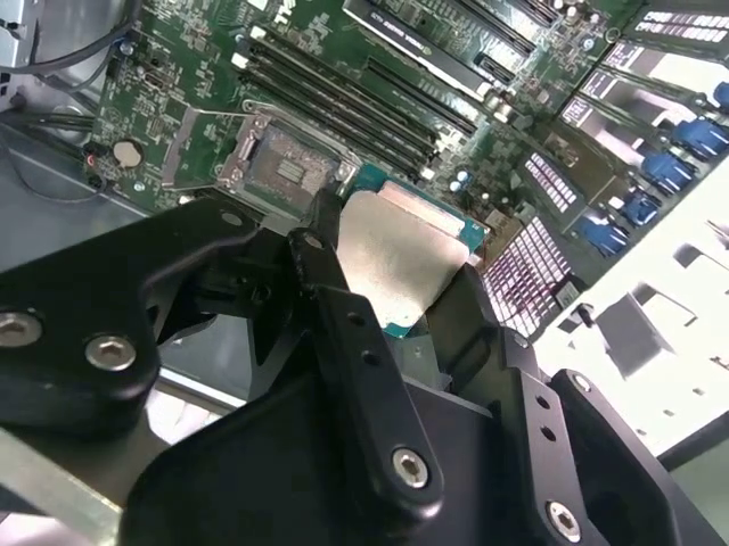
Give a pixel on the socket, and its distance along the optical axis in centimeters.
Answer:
[284,171], 34.5 centimeters

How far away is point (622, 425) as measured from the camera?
99 mm

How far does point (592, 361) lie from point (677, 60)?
0.942ft

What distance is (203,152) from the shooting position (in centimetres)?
34.2

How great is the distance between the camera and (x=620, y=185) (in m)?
0.231

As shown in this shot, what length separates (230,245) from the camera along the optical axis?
97mm

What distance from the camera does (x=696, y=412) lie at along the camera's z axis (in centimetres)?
50.0

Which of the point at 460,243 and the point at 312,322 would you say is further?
the point at 460,243

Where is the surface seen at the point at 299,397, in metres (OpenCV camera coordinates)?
(-0.011, 0.021, 0.075)

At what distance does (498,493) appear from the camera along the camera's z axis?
74mm

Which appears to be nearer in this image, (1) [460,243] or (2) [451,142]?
(1) [460,243]

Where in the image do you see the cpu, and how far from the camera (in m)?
(404,256), 0.141 m

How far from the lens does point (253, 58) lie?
299mm

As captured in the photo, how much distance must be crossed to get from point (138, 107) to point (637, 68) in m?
0.350

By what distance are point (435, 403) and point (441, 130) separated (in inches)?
10.78

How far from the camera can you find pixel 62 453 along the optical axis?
2.15 inches

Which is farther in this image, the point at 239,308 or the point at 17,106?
the point at 17,106

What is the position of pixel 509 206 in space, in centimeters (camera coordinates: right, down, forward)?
(11.3, -5.0, 34.7)

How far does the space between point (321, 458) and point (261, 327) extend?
0.045 m
